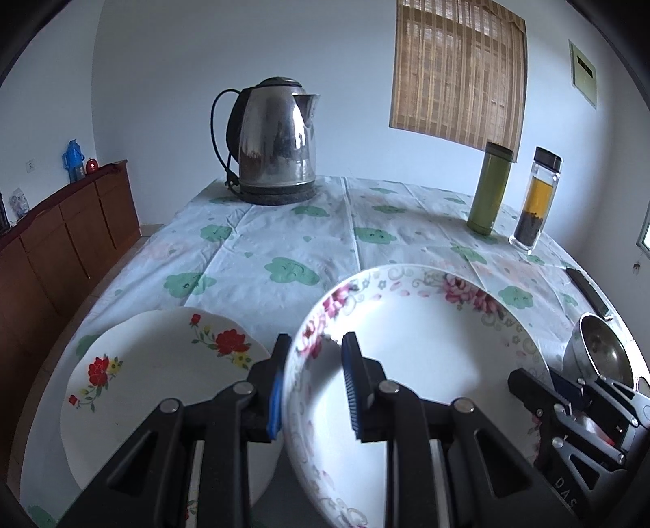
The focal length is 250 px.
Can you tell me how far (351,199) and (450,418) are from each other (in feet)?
1.541

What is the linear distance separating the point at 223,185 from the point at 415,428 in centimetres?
62.1

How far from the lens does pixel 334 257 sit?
0.308m

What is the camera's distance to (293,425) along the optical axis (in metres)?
0.078

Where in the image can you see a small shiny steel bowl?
[601, 353]

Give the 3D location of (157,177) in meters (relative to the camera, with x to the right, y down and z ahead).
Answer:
(-1.332, -0.835, 1.638)

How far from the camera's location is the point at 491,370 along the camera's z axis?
0.434 ft

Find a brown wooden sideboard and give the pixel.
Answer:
[69, 240]

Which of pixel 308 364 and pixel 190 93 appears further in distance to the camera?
pixel 190 93

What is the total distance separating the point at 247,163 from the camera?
0.424 meters

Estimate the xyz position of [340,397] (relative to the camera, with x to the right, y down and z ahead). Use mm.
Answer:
(12, 62, 118)

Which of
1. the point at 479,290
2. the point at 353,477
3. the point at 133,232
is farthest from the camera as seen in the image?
the point at 133,232

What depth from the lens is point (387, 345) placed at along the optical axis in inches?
5.75

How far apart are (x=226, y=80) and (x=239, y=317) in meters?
1.774

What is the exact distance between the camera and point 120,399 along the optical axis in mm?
131

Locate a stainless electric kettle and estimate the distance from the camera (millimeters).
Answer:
[276,138], 395 millimeters

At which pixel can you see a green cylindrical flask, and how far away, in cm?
(488,189), 37.2 cm

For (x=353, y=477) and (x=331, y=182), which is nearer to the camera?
(x=353, y=477)

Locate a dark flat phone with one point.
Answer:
[589, 293]

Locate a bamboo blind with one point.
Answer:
(459,69)

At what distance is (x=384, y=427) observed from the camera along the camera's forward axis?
64mm

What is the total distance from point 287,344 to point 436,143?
1.896m

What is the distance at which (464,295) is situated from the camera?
0.520 ft
